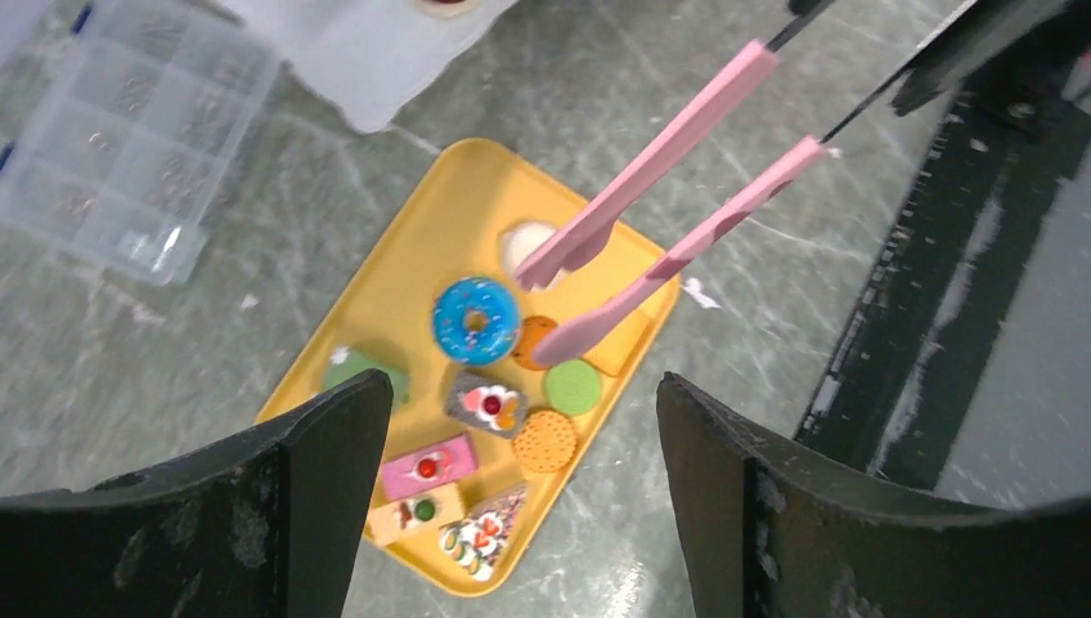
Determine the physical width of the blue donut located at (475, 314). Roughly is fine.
~0.06 meters.

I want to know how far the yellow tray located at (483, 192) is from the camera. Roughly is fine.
~0.45 meters.

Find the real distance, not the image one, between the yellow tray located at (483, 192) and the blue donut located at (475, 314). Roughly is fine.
~0.10 meters.

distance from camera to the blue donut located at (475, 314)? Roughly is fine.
~0.42 meters.

